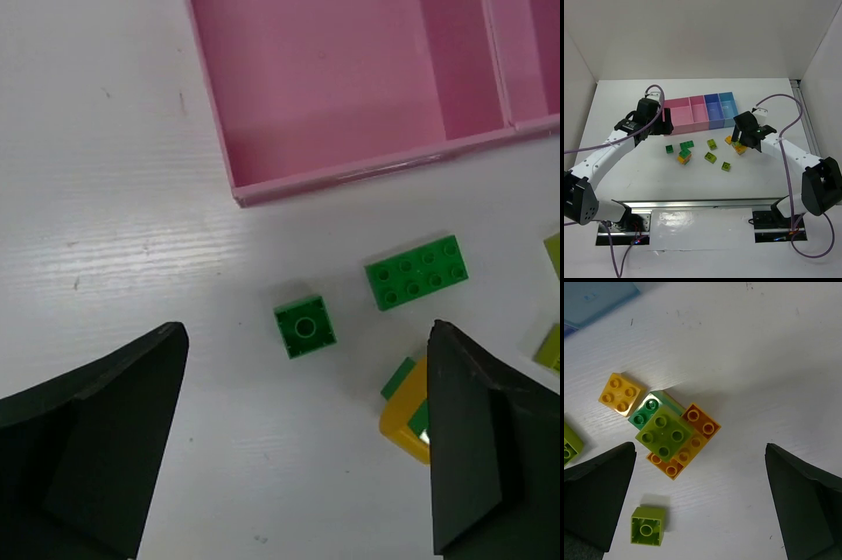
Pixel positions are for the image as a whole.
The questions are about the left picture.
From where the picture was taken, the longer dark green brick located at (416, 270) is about 29.7 cm away.
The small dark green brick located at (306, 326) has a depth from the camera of 28.8 cm.
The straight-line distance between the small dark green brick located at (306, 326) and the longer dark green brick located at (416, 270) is 8.2 cm.
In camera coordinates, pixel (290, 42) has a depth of 29.1 cm.
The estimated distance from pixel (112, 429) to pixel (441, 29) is 28.9 cm.
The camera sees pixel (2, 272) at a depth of 29.6 cm.
